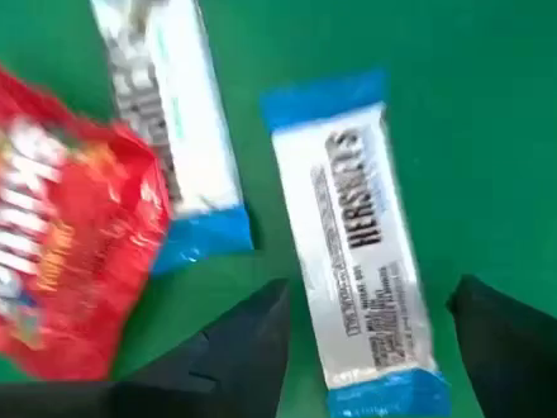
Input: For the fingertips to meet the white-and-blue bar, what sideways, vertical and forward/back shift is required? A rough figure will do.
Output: 4 millimeters left, 1 millimeter up and 8 millimeters forward
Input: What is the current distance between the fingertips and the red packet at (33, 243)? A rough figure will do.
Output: 91 millimeters
